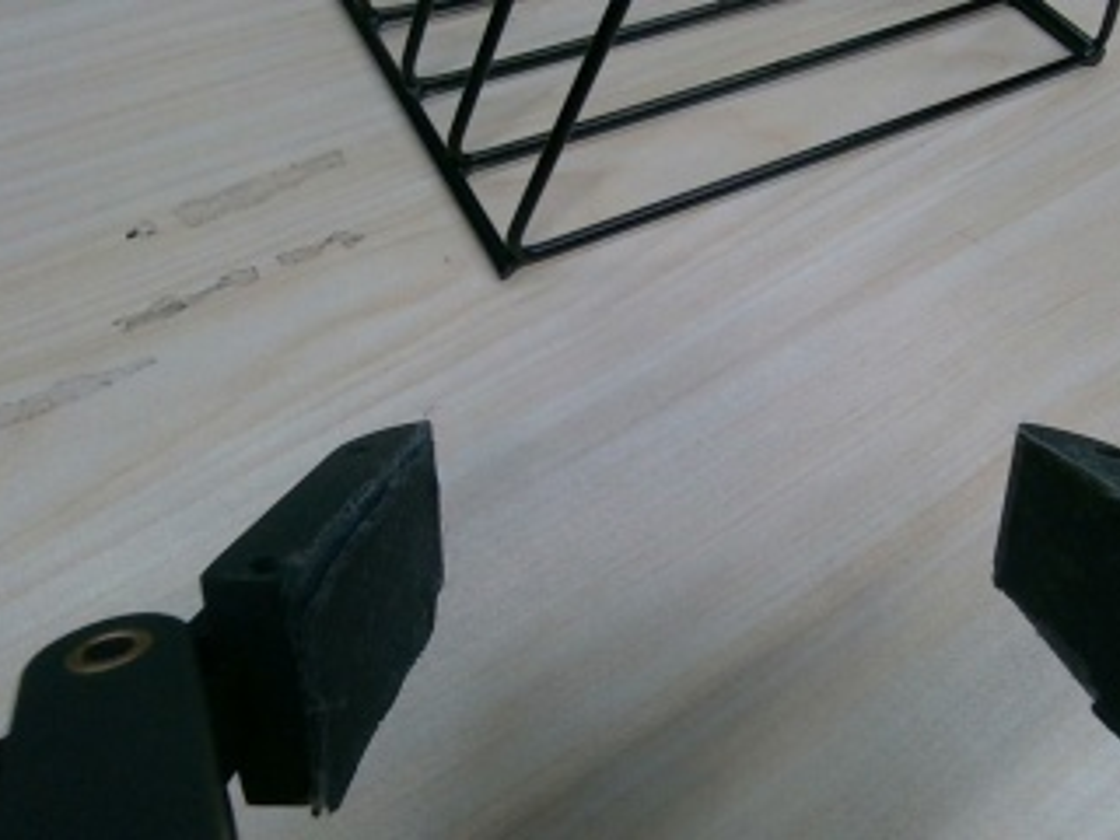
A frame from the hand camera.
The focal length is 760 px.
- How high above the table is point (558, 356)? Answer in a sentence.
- Its height is 0.0 cm.
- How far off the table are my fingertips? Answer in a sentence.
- I'd estimate 3.3 cm.
